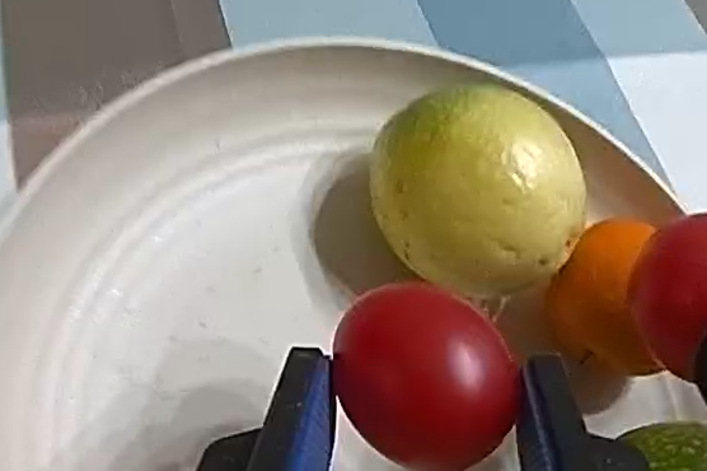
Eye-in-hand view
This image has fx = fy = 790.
Q: Which side edge of the frame is the green-yellow fruit located at column 478, row 192 closest to: left or right?
A: right
Q: To tow the plate located at column 195, row 232 toward the nearer side edge of the picture, do you pull it right?
A: no
Q: If you stood in front of the camera looking at it, would the plate located at column 195, row 232 be on your left?
A: no
